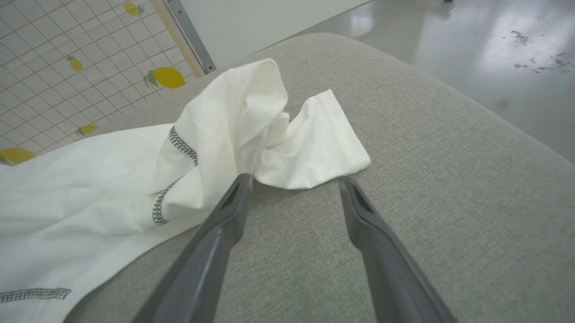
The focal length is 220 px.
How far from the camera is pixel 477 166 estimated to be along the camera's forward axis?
16.8 cm

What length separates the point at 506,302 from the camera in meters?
0.116

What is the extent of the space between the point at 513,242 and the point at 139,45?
893 millimetres

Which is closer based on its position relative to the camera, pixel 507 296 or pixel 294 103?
pixel 507 296

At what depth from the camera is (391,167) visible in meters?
0.181

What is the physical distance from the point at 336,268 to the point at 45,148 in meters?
1.068

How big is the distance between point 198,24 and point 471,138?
3.189ft

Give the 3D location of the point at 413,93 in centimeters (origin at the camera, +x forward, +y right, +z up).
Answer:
(22.9, 13.3, 6.9)

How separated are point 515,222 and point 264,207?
172mm

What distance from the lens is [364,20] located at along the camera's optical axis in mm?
1163

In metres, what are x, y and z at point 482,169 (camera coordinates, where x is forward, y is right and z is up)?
(0.166, 0.150, -0.008)

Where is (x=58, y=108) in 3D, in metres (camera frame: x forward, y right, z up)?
(0.686, -0.735, 0.165)

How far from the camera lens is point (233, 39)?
3.075ft

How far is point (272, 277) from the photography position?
142 millimetres

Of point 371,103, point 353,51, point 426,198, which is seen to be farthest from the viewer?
point 353,51

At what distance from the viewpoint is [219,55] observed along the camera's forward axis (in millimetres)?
955

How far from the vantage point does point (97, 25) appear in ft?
1.954

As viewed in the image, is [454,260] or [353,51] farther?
[353,51]

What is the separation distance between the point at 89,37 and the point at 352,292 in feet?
2.877

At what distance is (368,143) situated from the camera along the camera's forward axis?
0.199 meters

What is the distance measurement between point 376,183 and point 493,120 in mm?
127

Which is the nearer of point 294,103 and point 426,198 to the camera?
point 426,198

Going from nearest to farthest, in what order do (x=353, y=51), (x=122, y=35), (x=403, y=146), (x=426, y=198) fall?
(x=426, y=198) < (x=403, y=146) < (x=353, y=51) < (x=122, y=35)
